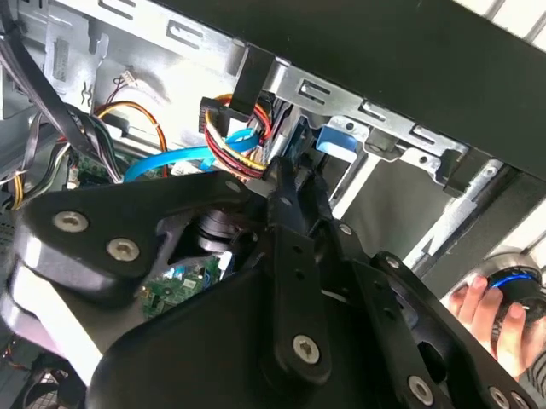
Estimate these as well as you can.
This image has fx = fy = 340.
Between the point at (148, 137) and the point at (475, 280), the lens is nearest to the point at (148, 137).
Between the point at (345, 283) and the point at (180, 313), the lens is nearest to the point at (180, 313).
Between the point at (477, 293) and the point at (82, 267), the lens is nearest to the point at (82, 267).
